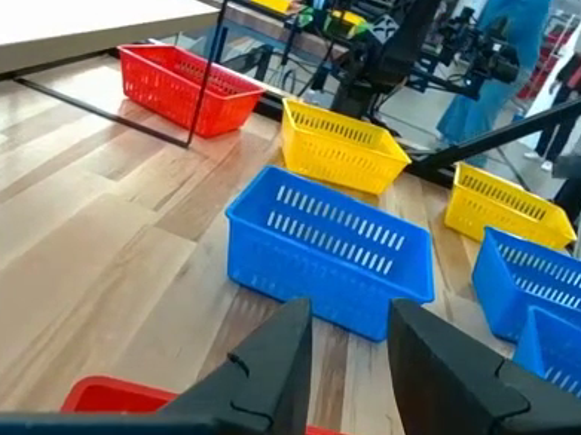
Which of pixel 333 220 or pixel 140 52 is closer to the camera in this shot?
pixel 333 220

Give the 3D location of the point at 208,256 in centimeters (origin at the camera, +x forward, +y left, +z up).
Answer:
(38.3, 6.4, -3.1)

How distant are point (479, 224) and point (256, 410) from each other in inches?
23.33

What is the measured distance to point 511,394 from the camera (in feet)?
0.201

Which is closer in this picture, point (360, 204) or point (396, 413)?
point (396, 413)

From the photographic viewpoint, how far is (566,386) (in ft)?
1.201

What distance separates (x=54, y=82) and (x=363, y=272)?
0.455 meters

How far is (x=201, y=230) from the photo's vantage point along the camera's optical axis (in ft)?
1.347

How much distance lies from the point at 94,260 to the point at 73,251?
16mm

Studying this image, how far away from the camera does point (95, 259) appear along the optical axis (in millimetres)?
337

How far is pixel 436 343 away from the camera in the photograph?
3.10 inches

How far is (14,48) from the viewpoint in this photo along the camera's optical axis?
21.2cm

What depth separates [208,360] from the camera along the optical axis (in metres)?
0.291

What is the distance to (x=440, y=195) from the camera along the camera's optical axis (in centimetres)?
69.6

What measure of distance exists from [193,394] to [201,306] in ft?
0.896

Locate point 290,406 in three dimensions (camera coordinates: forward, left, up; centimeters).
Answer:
(6.9, 0.0, -2.8)

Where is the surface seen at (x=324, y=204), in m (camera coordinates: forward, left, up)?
(0.424, -0.030, 0.011)

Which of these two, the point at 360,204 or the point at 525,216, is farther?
the point at 525,216

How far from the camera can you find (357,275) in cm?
32.7

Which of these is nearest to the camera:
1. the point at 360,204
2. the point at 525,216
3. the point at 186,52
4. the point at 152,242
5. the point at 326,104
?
the point at 152,242

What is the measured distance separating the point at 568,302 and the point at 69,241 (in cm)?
48.3

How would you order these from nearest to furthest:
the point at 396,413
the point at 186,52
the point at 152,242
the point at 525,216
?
the point at 396,413 < the point at 152,242 < the point at 525,216 < the point at 186,52

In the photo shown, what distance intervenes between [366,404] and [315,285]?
0.088m
